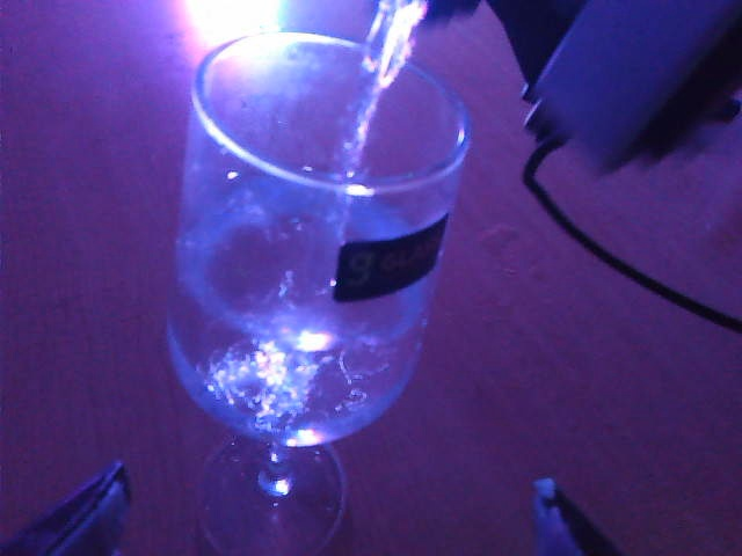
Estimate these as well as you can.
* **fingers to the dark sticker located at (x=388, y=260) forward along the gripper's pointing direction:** 2.8 centimetres
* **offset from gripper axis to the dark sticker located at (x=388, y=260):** 1.1 centimetres right and 3.2 centimetres up
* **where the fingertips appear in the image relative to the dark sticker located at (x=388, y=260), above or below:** below
